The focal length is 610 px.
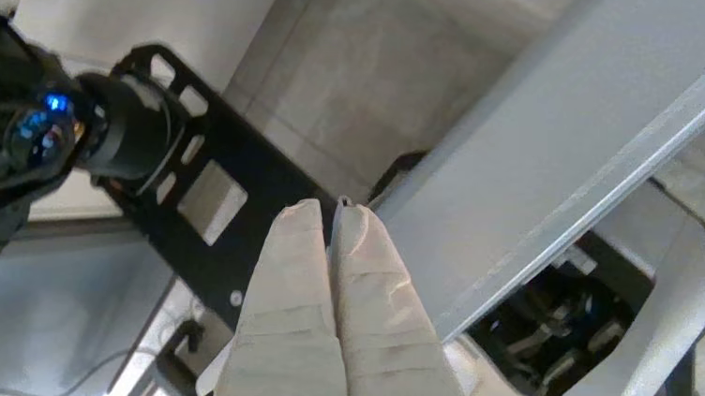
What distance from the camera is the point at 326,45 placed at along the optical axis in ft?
4.251

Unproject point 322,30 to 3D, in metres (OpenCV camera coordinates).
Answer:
(-0.067, -0.345, 1.294)

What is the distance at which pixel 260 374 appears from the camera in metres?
0.088

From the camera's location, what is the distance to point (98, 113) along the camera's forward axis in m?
0.457

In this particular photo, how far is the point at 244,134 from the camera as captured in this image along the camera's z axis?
1.803 feet

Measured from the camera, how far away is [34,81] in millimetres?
382

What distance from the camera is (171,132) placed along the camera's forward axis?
54.0 centimetres

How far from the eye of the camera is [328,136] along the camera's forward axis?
1.312 m

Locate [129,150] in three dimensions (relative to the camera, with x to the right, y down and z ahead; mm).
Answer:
(-188, -41, 496)

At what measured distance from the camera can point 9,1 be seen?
1.165ft

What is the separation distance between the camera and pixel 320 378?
8.8 cm

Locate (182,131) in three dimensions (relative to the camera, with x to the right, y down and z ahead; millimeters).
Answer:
(-157, -61, 550)
